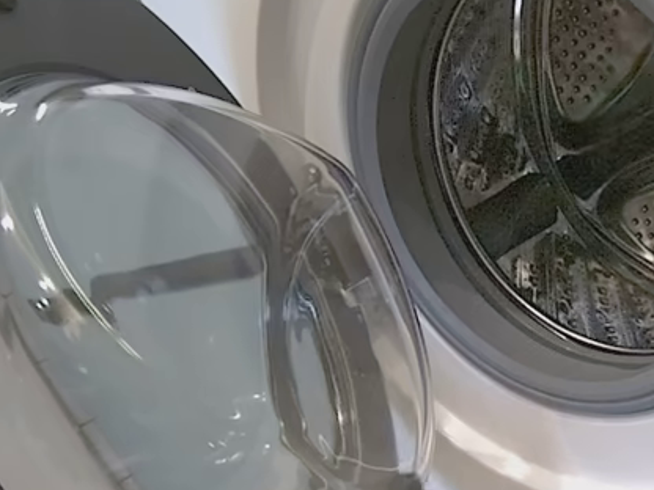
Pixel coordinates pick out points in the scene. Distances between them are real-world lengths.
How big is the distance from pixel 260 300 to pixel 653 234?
1.675ft

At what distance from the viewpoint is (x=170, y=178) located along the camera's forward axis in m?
0.346

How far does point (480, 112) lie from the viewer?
2.544 ft

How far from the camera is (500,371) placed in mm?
606

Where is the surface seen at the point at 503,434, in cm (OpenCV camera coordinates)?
(14.4, 15.9, 63.0)

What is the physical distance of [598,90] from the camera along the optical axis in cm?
75.1

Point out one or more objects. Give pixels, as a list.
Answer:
- grey seal [387,198]

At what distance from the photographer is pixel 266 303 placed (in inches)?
13.88

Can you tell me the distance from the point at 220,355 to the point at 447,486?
17.04 inches

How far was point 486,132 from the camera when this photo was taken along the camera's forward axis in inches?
30.96

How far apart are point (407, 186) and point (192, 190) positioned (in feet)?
1.012

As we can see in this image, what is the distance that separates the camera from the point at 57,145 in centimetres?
32.1

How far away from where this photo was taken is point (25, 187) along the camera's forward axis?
1.014 feet

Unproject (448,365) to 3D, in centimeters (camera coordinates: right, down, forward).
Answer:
(9.8, 9.9, 64.3)

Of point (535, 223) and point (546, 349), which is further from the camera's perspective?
point (535, 223)

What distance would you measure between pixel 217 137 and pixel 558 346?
13.37 inches
